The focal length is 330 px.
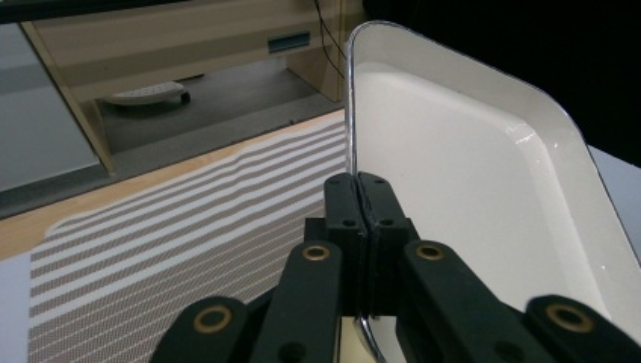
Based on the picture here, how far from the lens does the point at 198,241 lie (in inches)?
13.99

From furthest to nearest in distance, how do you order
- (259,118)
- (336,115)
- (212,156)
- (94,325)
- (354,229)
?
1. (259,118)
2. (336,115)
3. (212,156)
4. (94,325)
5. (354,229)

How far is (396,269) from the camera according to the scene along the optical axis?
0.253ft

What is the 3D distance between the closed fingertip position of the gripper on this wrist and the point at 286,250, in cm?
24.6

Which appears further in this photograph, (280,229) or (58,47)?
(58,47)

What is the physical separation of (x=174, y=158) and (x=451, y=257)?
5.045 feet

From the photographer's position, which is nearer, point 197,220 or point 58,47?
point 197,220

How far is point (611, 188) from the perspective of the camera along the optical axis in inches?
16.72

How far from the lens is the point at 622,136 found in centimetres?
96.4

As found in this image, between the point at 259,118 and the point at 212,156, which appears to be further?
the point at 259,118

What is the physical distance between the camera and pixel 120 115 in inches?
67.02

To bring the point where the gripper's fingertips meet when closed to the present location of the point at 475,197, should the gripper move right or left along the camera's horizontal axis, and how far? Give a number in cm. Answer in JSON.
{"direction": "right", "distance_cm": 7.0}

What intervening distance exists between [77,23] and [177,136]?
0.597 metres

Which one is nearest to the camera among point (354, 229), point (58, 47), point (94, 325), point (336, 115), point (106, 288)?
point (354, 229)

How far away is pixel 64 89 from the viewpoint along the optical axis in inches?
44.33

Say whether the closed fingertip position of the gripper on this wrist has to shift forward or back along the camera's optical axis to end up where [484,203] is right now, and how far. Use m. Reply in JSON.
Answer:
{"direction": "forward", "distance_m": 0.054}

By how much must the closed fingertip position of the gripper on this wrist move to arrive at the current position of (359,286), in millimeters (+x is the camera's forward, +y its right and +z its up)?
(-34, 0, -18)

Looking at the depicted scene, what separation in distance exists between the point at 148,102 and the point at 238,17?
71.1cm

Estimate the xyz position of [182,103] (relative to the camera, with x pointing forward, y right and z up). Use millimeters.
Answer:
(1804, -767, 430)

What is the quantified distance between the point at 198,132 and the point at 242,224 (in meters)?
1.354

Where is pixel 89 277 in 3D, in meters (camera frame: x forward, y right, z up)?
(0.320, -0.228, -0.095)

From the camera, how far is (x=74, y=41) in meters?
1.090

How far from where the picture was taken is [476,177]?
17.4 centimetres

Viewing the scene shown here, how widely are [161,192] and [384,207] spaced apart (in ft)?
1.304

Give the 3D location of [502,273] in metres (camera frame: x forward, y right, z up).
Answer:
(0.152, 0.085, -0.043)

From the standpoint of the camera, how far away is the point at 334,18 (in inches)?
61.05

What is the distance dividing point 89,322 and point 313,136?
34.9 centimetres
